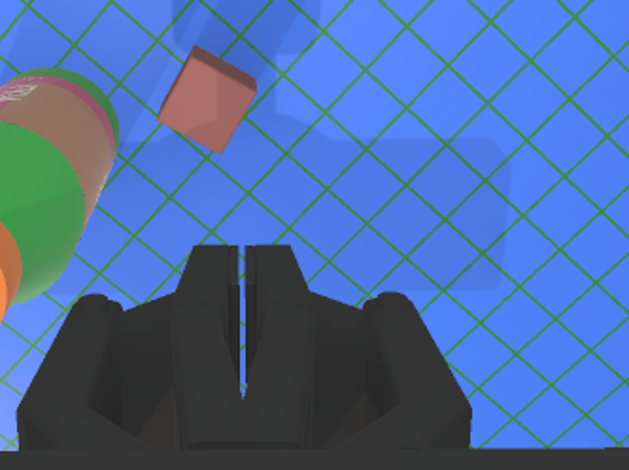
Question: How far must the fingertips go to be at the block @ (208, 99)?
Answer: About 11.2 centimetres

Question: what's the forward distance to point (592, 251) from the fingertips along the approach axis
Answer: About 13.6 centimetres

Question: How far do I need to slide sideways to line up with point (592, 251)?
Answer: Right: 12.4 centimetres

